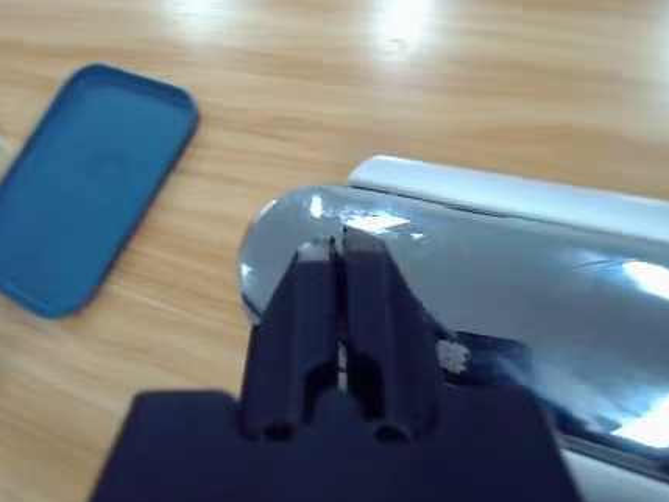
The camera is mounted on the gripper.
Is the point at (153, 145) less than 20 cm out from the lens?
Nope.
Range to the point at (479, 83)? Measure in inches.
Around 14.2 in.
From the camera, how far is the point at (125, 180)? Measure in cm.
Roughly 40.9 cm from the viewpoint.
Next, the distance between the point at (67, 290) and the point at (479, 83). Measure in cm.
Roughly 37.1 cm.
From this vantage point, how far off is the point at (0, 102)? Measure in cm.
47.5 cm or so.
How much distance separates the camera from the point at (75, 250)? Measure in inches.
Around 15.6 in.
